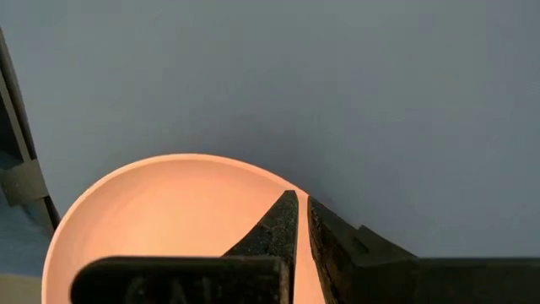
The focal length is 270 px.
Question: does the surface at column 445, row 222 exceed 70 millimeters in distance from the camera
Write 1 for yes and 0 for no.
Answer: 1

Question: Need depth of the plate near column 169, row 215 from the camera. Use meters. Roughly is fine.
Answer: 0.15 meters.

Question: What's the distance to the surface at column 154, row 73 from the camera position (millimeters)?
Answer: 155 millimeters.

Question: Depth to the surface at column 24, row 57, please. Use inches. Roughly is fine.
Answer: 7 inches.

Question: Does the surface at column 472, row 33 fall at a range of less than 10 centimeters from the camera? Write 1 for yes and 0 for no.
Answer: 0

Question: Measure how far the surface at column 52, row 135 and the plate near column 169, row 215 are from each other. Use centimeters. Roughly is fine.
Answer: 9 centimeters.

